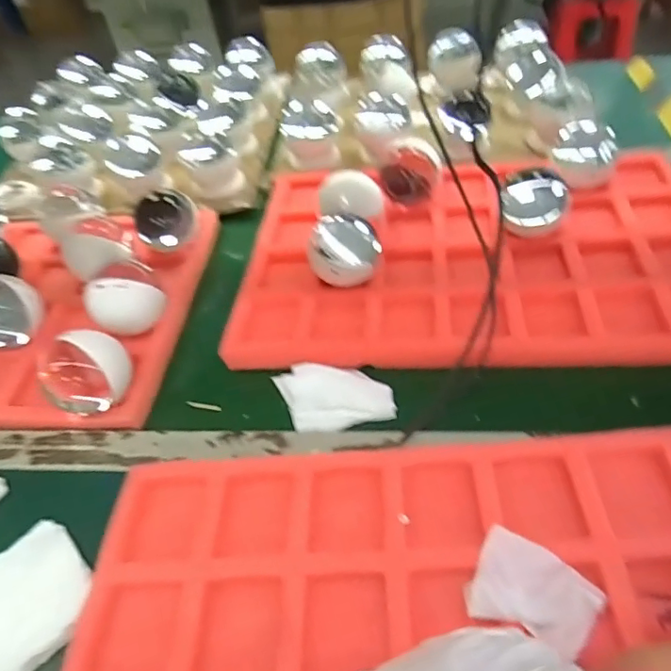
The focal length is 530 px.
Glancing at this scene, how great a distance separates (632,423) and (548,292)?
0.145m

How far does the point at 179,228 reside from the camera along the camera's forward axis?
0.650m

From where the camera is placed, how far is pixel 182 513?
404 mm

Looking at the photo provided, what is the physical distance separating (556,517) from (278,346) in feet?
0.955

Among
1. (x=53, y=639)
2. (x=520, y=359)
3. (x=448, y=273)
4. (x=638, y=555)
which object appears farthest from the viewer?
(x=448, y=273)

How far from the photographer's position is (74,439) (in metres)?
0.504

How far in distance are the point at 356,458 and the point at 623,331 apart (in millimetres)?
279

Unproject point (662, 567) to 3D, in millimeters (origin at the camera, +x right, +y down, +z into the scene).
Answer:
(210, 149, 334)

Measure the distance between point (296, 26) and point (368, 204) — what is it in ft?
6.110

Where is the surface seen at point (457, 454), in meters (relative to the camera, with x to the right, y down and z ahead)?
(0.096, 0.093, 0.413)

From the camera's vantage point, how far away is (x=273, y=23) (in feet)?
6.994

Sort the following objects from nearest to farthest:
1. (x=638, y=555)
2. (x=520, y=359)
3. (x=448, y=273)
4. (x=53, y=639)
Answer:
(x=638, y=555) < (x=53, y=639) < (x=520, y=359) < (x=448, y=273)

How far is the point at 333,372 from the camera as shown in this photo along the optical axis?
20.06 inches

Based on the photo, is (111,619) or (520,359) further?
(520,359)

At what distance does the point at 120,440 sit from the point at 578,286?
0.463 metres

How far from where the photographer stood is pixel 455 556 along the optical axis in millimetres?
358

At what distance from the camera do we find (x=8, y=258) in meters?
0.644

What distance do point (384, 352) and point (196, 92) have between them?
0.615 m

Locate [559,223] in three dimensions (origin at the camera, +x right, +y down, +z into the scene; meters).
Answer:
(0.250, -0.125, 0.584)

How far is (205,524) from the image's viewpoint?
1.299ft

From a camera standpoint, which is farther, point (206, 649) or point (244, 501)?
point (244, 501)

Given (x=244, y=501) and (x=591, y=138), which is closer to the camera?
(x=244, y=501)

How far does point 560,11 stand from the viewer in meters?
2.296
